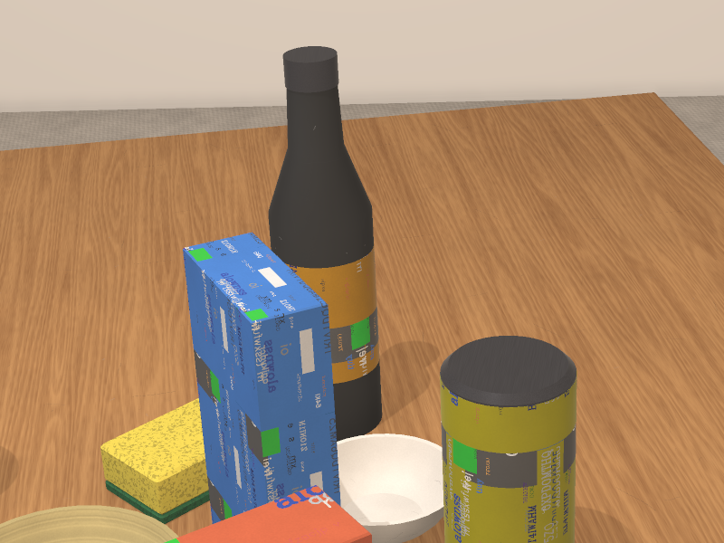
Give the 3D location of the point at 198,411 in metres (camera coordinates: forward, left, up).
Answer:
(0.895, 0.095, -0.082)

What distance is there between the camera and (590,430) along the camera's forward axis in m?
0.913

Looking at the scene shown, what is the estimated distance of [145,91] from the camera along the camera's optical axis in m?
3.358

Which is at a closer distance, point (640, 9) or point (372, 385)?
point (372, 385)

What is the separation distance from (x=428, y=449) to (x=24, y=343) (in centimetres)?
33.6

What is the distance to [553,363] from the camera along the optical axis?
2.425 ft

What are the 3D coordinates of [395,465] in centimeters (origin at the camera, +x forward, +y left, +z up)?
(86.1, -1.9, -10.9)

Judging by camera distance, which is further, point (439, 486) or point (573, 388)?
point (439, 486)

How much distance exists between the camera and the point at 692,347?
0.999 m

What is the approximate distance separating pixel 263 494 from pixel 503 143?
2.288 ft

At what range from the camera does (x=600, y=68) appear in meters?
3.266

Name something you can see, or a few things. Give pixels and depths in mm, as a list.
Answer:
- bowl (391,484): 858 mm

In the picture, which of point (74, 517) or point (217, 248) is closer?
point (217, 248)

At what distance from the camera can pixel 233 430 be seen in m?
0.732

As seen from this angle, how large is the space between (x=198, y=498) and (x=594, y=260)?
15.68 inches

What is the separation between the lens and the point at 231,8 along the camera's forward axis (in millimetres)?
3263

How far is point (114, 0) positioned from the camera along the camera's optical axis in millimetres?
3273

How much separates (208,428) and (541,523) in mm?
173
